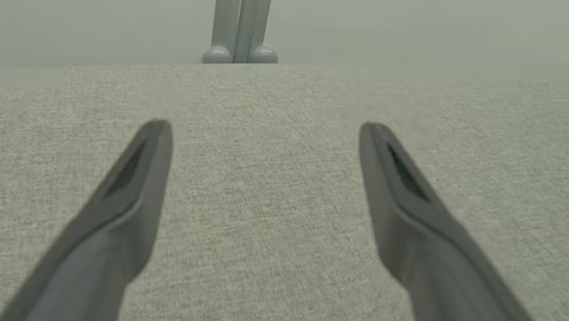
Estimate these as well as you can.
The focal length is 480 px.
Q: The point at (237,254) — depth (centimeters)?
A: About 18.4 centimeters.
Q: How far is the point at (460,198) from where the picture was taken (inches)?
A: About 9.3 inches.
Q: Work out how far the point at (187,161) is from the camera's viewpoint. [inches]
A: About 8.7 inches.
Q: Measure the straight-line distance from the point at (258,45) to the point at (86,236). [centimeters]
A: About 60.1 centimeters.
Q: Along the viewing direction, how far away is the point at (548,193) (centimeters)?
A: About 25.4 centimeters.
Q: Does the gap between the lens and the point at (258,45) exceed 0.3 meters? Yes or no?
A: Yes.
